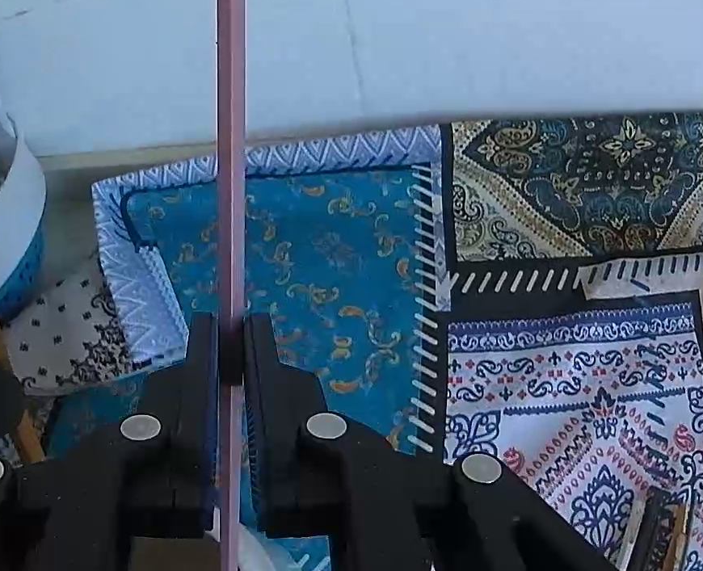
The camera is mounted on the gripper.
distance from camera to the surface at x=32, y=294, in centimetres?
30.6 centimetres
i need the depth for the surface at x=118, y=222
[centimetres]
31.1 centimetres
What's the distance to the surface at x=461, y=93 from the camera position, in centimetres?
27.5 centimetres
